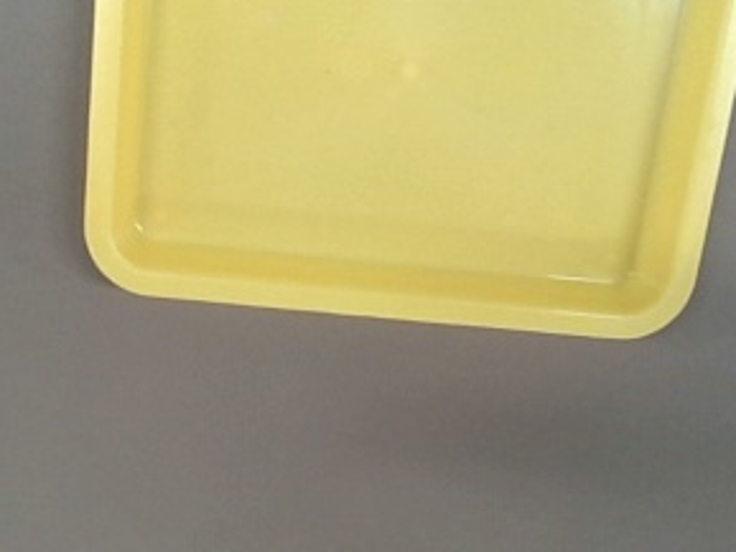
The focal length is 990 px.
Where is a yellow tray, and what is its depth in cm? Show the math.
Position in the image: (421, 39)
Edges: (95, 23), (733, 93)
Size in pixels = √((733 - 95)² + (93 - 23)²) = 642 px
Actual size ≈ 33.2 cm
Distance from the camera = focal length × actual size / size in pixels = 990 × 33.2 / 642 = 51.2 cm
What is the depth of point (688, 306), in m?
0.572
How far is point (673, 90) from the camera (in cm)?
53.5
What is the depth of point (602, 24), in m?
0.529
